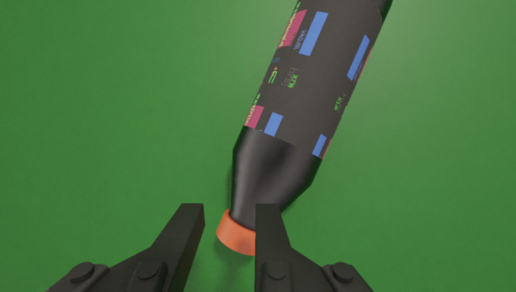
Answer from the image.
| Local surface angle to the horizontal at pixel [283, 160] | 9° |
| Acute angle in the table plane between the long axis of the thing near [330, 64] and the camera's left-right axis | 66° |
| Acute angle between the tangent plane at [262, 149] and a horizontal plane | 17° |
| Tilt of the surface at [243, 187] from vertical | 54° |
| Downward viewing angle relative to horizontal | 86° |
